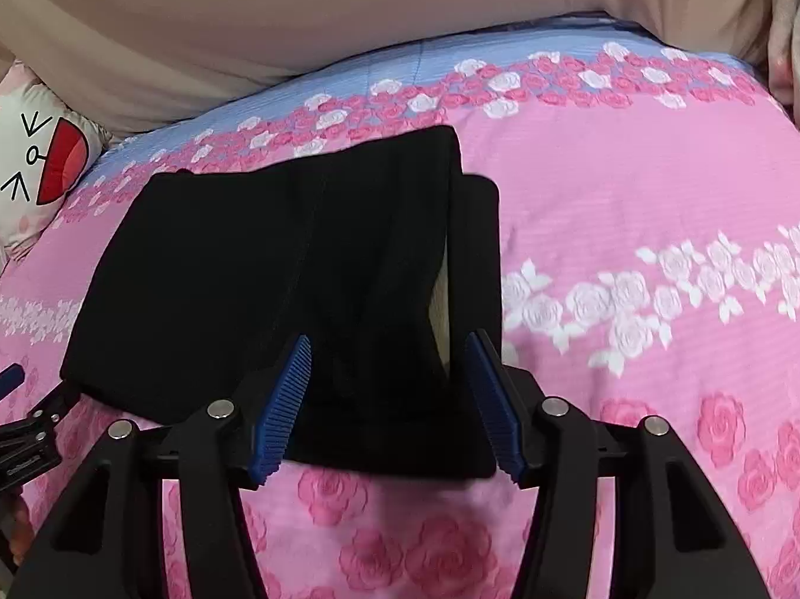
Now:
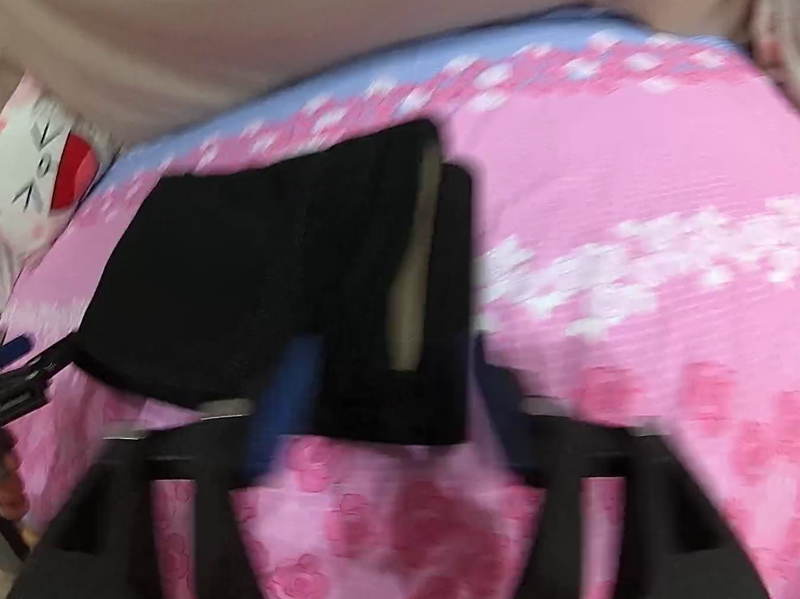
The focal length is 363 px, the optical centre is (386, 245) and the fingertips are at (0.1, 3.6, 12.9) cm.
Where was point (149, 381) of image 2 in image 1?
[148, 398]
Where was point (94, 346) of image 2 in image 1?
[88, 363]
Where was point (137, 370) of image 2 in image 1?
[135, 386]
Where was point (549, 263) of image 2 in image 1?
[567, 289]
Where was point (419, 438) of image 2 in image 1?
[442, 473]
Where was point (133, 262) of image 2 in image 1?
[126, 263]
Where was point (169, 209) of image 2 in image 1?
[164, 206]
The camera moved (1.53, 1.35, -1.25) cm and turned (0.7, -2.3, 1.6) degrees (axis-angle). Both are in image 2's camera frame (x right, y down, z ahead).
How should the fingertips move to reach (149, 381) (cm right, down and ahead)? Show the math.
Same point in image 1: (148, 398)
Lens distortion: too large to triangulate
Estimated depth: about 17.7 cm
Right of the camera: about -14.7 cm
Down from the camera: about 8.4 cm
From the fingertips = (right, down, depth) - fingertips = (-14.7, 8.4, 17.7) - (0.1, 3.6, 12.9) = (-14.8, 4.8, 4.8) cm
Between the fingers? no
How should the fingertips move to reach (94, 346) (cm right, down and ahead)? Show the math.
Same point in image 1: (88, 363)
Lens distortion: too large to triangulate
Estimated depth: about 19.6 cm
Right of the camera: about -21.8 cm
Down from the camera: about 7.5 cm
From the fingertips = (right, down, depth) - fingertips = (-21.8, 7.5, 19.6) - (0.1, 3.6, 12.9) = (-21.9, 3.9, 6.7) cm
Between the fingers? no
